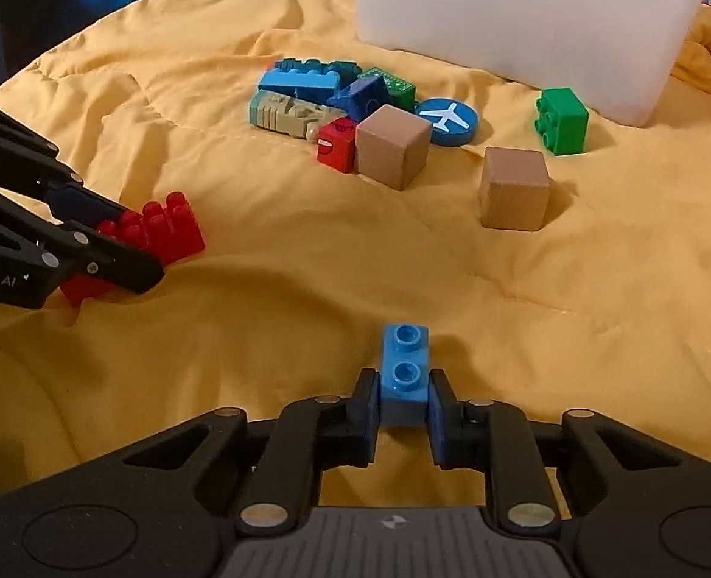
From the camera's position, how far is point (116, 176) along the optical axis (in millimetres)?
220

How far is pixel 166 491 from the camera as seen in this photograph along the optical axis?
0.202ft

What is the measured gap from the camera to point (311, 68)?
0.819 ft

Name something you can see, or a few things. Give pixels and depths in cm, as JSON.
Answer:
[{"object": "small blue brick", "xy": [405, 376], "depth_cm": 12.3}]

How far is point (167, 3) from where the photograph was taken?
361 millimetres

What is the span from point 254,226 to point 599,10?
23.2 centimetres

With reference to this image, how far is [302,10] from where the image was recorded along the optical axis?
341 millimetres

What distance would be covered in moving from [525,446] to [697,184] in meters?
0.239

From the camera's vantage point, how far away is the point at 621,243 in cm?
18.7

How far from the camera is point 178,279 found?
18.4cm

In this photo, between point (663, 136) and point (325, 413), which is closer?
point (325, 413)

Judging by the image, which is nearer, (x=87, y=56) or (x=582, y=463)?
(x=582, y=463)

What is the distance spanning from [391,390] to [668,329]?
0.129m

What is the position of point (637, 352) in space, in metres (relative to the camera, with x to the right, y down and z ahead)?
(0.111, 0.026, 0.155)

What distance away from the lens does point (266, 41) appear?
295mm

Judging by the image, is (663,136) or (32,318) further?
(663,136)

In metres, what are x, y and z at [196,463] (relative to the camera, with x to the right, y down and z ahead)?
(-0.028, 0.029, 0.070)

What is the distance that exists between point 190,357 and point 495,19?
0.262 metres
